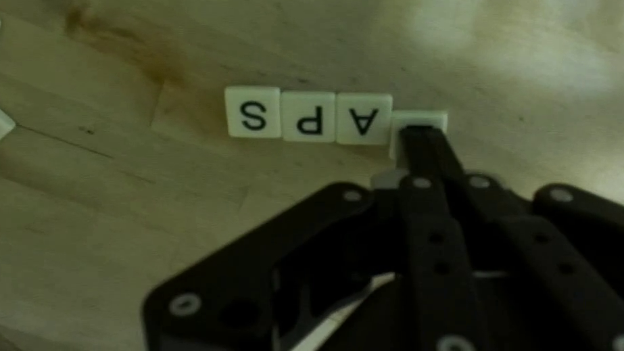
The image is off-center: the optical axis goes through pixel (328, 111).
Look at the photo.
How many centimetres is the tile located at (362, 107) from the camera along each axis? The axes are x right, y forward, z up; give signed x, y, z.
Answer:
1.2, 16.9, 0.2
